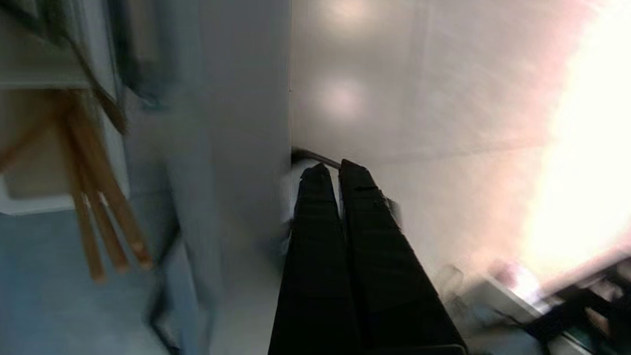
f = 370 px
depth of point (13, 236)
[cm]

The camera is 77.3 centimeters from point (13, 236).

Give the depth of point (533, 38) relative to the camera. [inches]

It's 45.3 inches away.

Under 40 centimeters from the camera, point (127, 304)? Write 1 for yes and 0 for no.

0

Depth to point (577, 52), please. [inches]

49.0 inches from the camera.

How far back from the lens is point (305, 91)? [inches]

Its depth is about 36.3 inches.

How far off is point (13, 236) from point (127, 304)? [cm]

~30.9 centimeters

